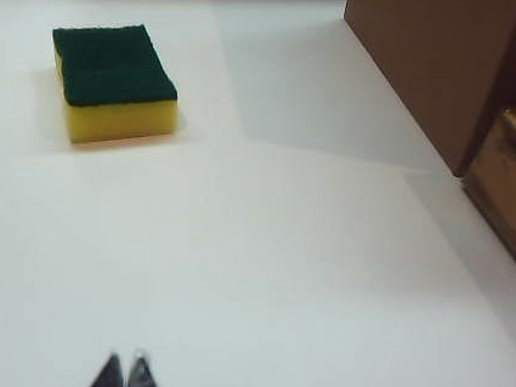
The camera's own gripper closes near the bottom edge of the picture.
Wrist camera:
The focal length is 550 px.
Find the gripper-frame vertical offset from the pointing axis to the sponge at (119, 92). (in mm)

It's 52 mm down.

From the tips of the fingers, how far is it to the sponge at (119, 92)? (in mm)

Distance is 262 mm.

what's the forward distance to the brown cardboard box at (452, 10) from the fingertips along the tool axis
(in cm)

Something like 27.5 cm.

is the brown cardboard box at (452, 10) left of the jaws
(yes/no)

No

